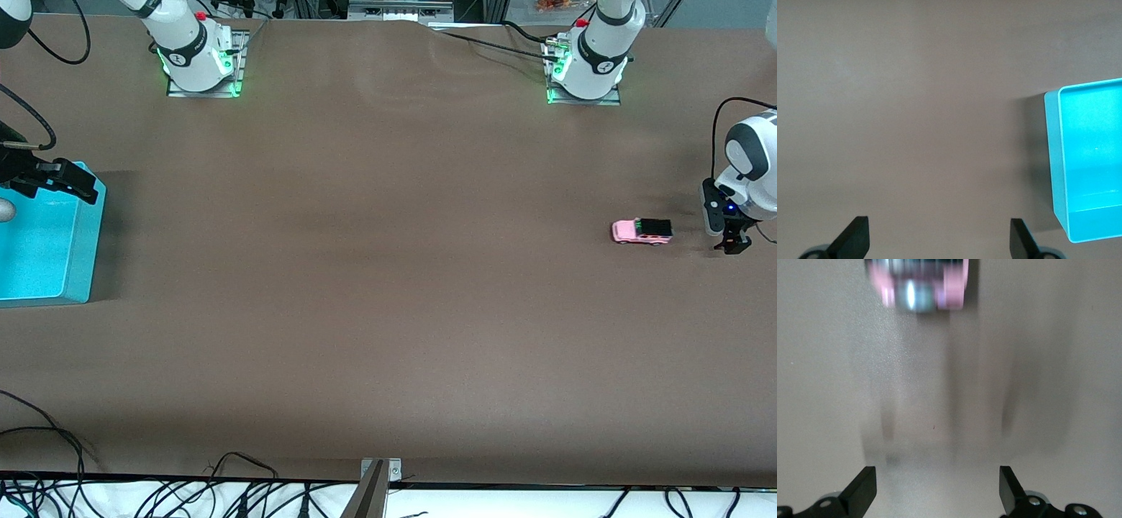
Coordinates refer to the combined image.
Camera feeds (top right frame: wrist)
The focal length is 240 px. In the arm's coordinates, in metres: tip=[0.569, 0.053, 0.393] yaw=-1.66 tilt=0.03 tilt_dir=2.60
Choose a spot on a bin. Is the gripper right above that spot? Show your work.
Bin: pixel (1055, 165)
Going straight down, the gripper lands at: (953, 136)
Error right in the picture ≈ 0.224 m
Error up in the picture ≈ -0.061 m
Picture right, in the arm's axes = (cos(yaw), sin(yaw)) = (cos(-1.66), sin(-1.66)) = (-0.089, -0.996)
Picture up, in the arm's axes = (-sin(yaw), cos(yaw)) = (0.996, -0.089)
Move = error right × picture right + error up × picture up = 0.224 × (-0.089, -0.996) + (-0.061) × (0.996, -0.089) = (-0.081, -0.218) m
Goal = tip + move = (0.569, 0.053) + (-0.081, -0.218) = (0.488, -0.165) m
Length of the move = √((-0.081)² + (-0.218)²) = 0.233 m
Lined up (within 0.02 m)? 0.233 ≥ 0.02, so no
